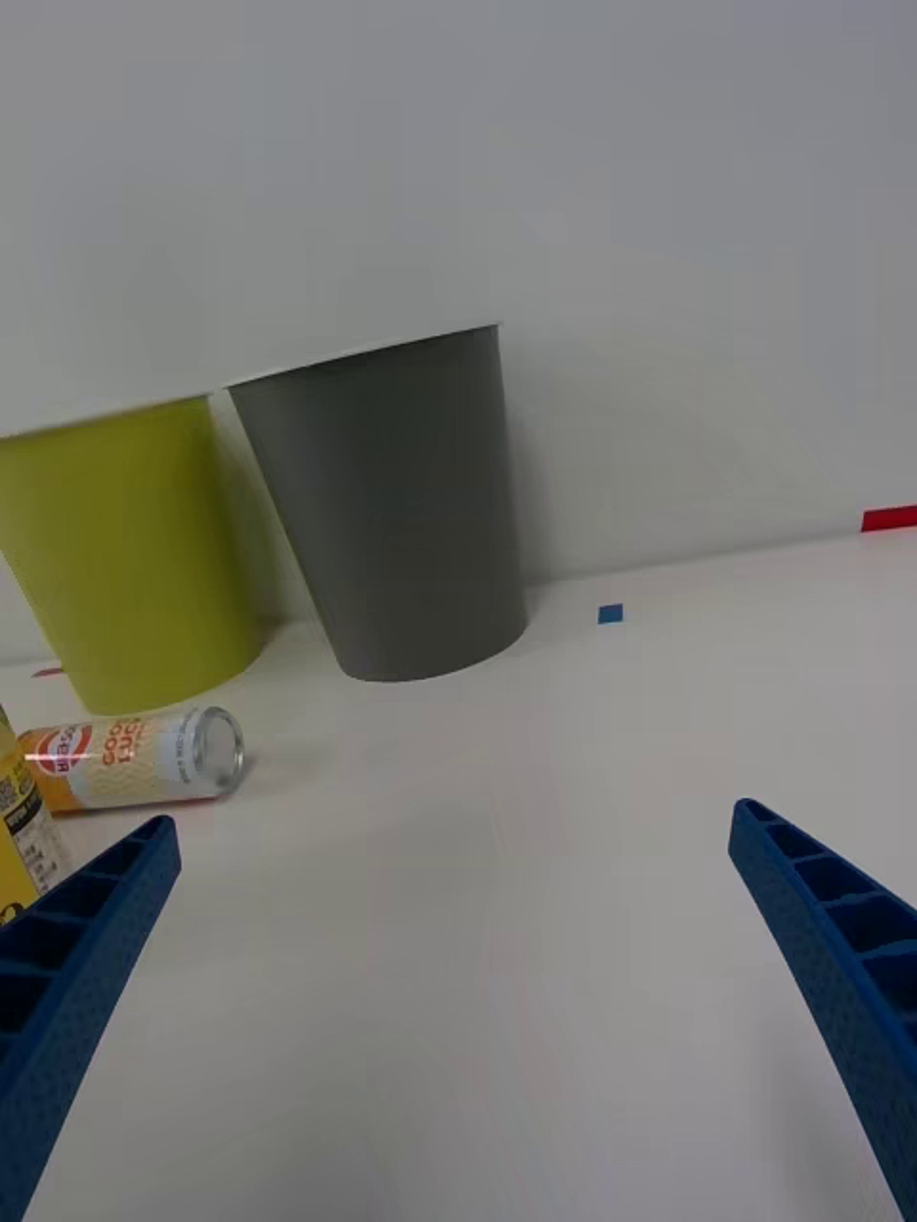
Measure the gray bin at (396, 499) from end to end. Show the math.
Real size ≈ 22.5 cm
Opposite edges: (362, 353), (437, 673)
Size in pixels = √((437 − 362)² + (673 − 353)²) = 329 px
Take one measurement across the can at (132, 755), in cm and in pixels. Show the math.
Real size ≈ 5.0 cm
Opposite edges: (128, 718), (139, 803)
Size in pixels = √((139 − 128)² + (803 − 718)²) = 86 px
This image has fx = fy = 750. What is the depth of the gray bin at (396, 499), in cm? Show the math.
Depth = focal length × real size / size in pixels = 750 × 22.5 / 329 = 51.3 cm
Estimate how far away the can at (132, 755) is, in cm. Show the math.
Depth = focal length × real size / size in pixels = 750 × 5.0 / 86 = 43.6 cm
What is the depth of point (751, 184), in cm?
55.2
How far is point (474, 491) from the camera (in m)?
0.516
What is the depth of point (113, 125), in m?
0.595
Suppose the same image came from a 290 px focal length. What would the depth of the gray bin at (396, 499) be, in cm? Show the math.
Depth = focal length × real size / size in pixels = 290 × 22.5 / 329 = 19.8 cm
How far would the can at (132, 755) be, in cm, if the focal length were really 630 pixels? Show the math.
Depth = focal length × real size / size in pixels = 630 × 5.0 / 86 = 36.6 cm
